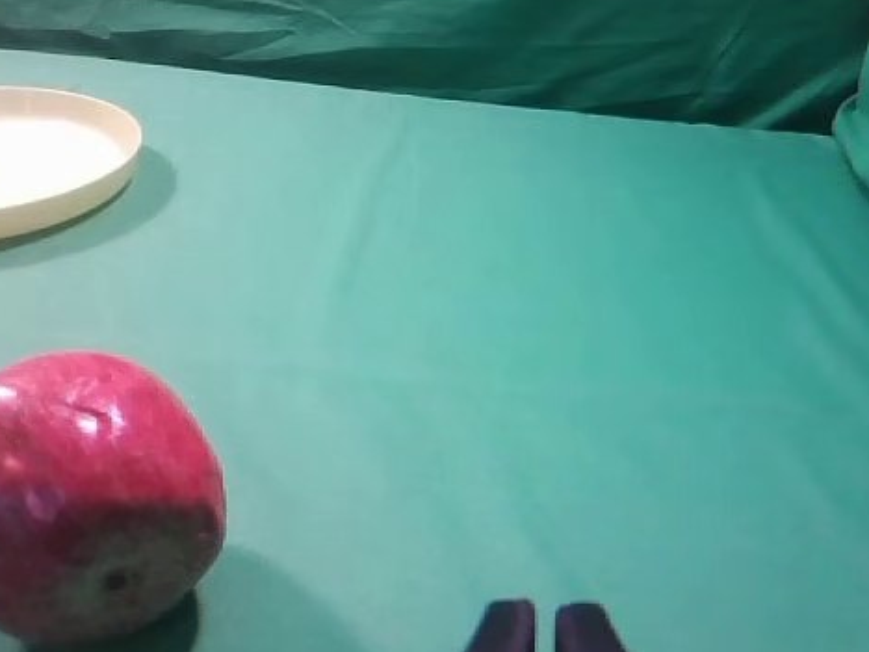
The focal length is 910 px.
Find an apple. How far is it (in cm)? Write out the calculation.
Pixel: (82, 496)
Edges: (86, 352), (86, 641)
Span in pixels = 641 - 352 = 289 px
Actual span ≈ 8.0 cm
Distance from the camera = focal length · actual span / span in pixels = 910 · 8.0 / 289 = 25.2 cm
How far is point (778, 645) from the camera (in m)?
0.293
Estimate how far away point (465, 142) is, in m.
0.608
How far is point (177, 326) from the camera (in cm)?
41.0
